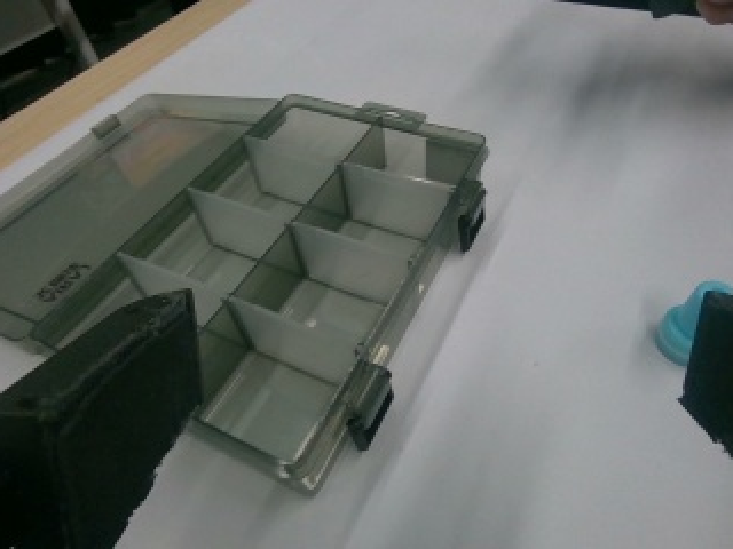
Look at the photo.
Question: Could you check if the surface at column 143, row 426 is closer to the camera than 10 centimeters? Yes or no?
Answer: Yes

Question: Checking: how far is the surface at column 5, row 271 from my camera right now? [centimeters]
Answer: 29.1 centimeters

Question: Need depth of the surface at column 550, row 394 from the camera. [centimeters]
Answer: 21.6 centimeters

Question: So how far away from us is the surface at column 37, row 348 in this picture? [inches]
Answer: 8.3 inches

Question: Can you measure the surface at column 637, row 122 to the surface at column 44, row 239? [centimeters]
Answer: 39.0 centimeters

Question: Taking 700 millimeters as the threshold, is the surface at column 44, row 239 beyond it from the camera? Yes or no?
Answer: No

